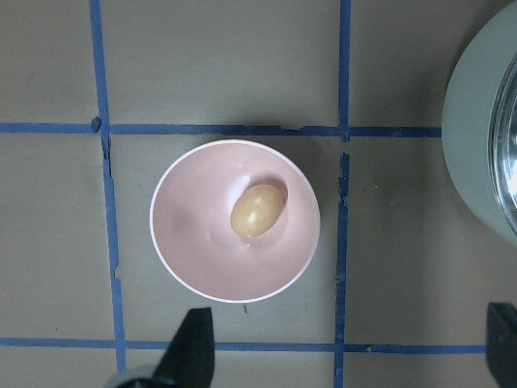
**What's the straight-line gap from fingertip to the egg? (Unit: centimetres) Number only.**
26.7

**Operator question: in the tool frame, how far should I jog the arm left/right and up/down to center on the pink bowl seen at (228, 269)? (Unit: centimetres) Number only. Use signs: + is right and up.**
(-9.1, -7.6)

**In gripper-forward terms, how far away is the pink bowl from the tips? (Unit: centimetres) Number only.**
25.6

